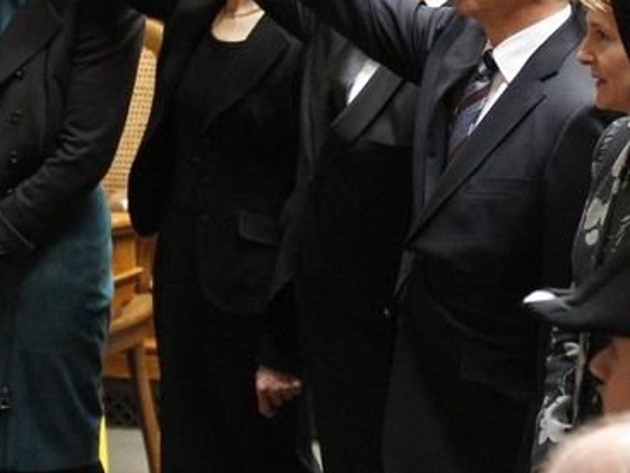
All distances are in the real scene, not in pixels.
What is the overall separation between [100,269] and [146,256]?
118 inches

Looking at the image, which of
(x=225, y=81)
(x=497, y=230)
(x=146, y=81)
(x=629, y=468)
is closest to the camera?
(x=629, y=468)

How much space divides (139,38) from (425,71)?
1.47 m

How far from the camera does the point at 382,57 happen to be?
695 centimetres

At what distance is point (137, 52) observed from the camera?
8215mm

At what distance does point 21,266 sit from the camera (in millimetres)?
8001

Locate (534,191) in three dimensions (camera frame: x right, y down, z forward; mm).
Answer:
(333, -69, 6352)

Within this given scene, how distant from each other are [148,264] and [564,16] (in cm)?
469

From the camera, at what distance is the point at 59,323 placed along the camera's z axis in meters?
8.00

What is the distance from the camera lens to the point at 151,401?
36.4 ft

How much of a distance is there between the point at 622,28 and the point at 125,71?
2.80 meters

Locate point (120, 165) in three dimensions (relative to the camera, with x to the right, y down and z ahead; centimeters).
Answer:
(-51, -19, 1112)

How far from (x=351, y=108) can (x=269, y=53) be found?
458 mm

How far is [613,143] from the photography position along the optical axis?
6.02m

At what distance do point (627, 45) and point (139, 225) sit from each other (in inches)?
108

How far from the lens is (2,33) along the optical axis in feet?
26.2

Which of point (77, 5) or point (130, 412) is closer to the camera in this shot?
point (77, 5)

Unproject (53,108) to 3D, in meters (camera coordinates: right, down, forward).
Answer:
(-0.49, -0.24, 7.95)

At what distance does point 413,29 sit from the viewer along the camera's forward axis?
273 inches

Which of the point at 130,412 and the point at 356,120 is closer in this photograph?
the point at 356,120

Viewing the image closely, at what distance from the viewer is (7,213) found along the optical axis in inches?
307

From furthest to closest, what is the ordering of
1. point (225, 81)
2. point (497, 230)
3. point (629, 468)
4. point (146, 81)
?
point (146, 81) > point (225, 81) > point (497, 230) > point (629, 468)
